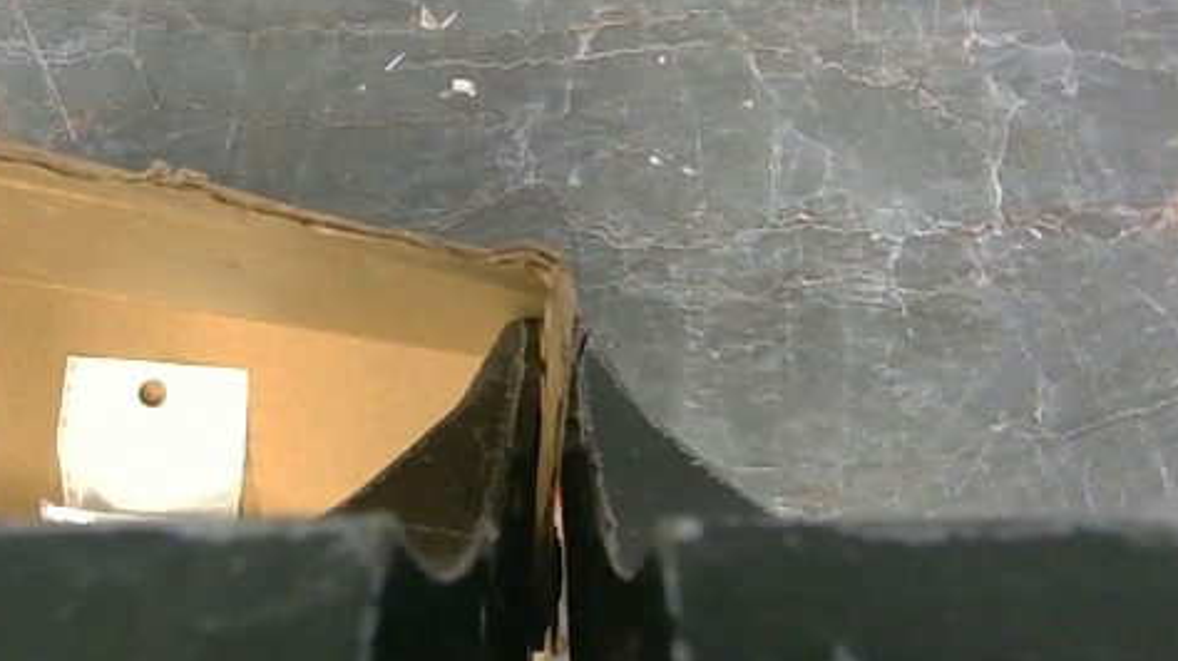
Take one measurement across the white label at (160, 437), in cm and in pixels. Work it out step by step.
True size ≈ 5.1 cm
Edges: (57, 431), (243, 443)
Size in the image = √((243 − 57)² + (443 − 431)²) = 186 px
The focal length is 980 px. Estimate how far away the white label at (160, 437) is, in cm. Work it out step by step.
Depth = focal length × true size ÷ size in the image = 980 × 5.1 ÷ 186 = 26.9 cm
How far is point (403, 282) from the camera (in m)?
0.18
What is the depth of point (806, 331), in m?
0.29
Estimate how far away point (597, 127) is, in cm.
30.4
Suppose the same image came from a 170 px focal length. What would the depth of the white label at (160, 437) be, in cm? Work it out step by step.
Depth = focal length × true size ÷ size in the image = 170 × 5.1 ÷ 186 = 4.7 cm
